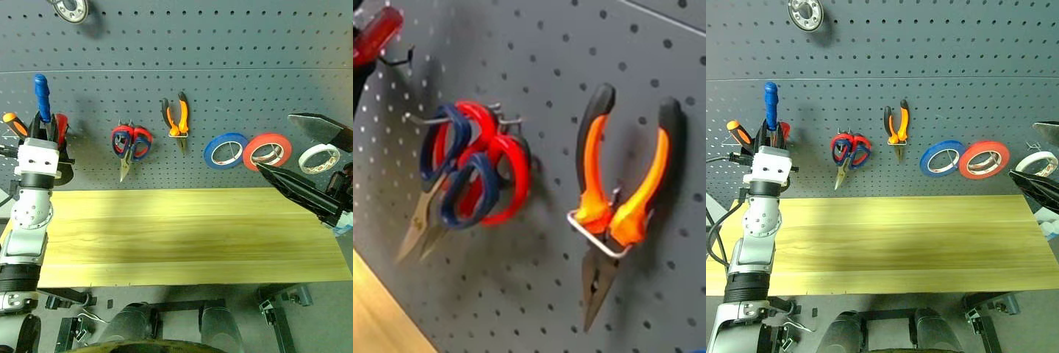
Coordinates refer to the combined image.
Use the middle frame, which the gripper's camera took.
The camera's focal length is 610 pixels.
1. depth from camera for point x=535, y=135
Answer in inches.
16 in
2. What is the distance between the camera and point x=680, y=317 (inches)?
14 in
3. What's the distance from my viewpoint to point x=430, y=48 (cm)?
48 cm
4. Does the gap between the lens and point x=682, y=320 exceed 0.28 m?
Yes
